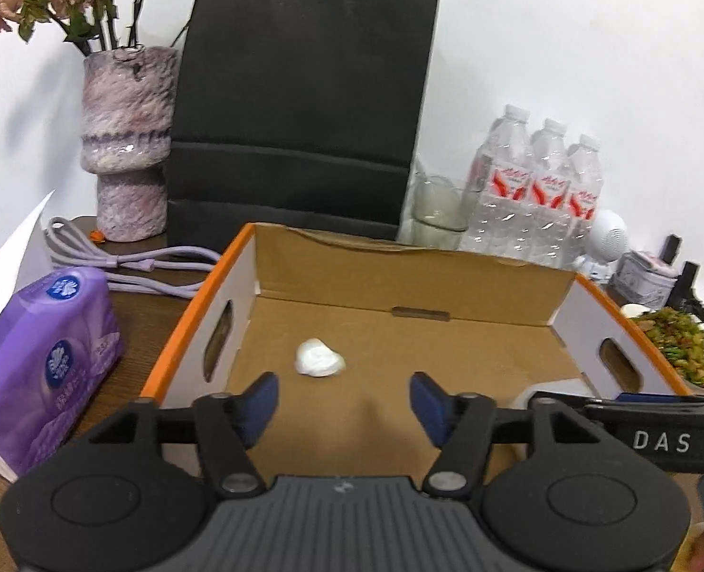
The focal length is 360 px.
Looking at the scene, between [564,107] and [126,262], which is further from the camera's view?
[564,107]

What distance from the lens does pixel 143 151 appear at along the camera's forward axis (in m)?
0.330

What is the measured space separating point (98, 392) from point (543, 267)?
0.397 meters

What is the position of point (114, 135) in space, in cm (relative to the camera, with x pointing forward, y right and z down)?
(30.2, -26.0, -16.8)

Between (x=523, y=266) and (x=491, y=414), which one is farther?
(x=523, y=266)

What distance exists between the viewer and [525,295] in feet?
1.086

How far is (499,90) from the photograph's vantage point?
0.397m

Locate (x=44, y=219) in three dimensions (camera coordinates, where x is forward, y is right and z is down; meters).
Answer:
(0.461, -0.564, -0.127)

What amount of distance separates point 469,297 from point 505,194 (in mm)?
171

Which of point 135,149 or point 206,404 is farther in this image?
point 135,149

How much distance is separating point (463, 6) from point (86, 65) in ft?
1.537

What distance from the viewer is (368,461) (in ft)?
0.624

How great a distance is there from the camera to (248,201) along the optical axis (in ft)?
1.162

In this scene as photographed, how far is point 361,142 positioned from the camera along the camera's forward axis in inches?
12.96

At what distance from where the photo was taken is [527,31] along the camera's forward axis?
0.348 metres

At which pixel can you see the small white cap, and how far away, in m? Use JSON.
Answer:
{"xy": [319, 357], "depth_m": 0.246}

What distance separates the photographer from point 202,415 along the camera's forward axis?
0.279 feet

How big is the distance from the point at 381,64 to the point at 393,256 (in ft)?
0.617
